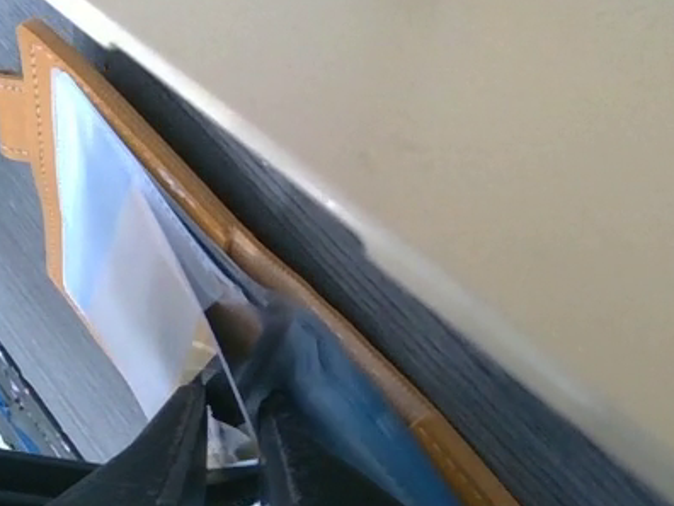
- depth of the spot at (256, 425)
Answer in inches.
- 5.0 in
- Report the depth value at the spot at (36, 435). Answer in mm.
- 349 mm
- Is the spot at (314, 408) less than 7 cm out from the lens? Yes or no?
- no
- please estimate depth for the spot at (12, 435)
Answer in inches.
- 14.8 in
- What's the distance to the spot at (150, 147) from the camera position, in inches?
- 5.0 in
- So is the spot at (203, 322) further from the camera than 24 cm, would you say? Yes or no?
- no
